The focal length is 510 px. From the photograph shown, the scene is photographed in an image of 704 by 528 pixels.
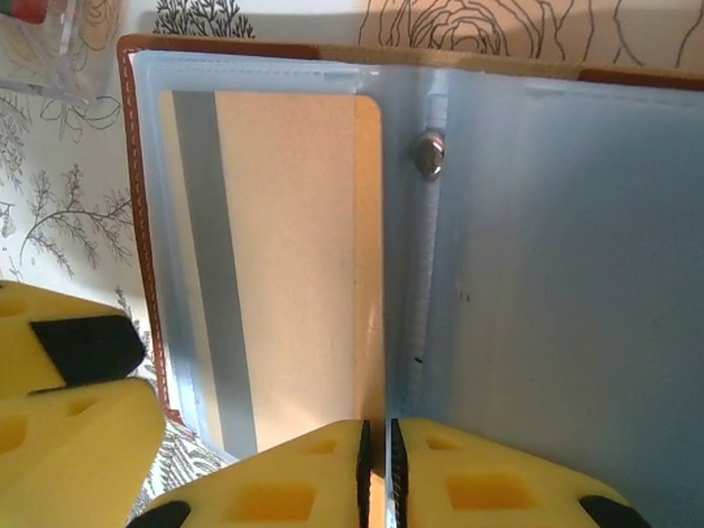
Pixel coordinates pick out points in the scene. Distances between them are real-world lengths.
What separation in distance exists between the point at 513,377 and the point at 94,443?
7.6 centimetres

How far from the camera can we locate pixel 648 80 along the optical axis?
53 mm

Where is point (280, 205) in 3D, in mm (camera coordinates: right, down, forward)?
(-12, -10, 88)

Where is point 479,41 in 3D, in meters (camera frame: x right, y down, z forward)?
(0.018, -0.032, 0.070)

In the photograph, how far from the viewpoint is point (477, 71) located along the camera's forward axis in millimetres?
64

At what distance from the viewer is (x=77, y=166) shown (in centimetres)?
16.0

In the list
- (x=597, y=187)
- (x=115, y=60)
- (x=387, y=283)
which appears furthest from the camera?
(x=115, y=60)

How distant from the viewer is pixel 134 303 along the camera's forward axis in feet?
0.537

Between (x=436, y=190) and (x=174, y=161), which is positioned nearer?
(x=436, y=190)

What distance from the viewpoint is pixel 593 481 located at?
66mm

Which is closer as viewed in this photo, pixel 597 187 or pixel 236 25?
pixel 597 187

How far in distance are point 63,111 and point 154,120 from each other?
7.1 cm

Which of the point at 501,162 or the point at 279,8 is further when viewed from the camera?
the point at 279,8

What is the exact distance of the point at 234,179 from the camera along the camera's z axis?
0.309 ft

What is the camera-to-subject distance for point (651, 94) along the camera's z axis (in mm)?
51

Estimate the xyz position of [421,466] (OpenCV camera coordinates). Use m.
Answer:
(0.010, 0.028, 0.071)

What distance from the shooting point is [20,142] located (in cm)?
18.3

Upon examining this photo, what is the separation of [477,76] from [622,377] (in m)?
0.042

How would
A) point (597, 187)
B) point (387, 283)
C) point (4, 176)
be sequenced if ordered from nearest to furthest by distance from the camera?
point (597, 187)
point (387, 283)
point (4, 176)

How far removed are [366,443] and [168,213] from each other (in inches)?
2.51

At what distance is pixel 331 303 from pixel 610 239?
0.046 m

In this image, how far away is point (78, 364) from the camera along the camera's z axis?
0.429ft
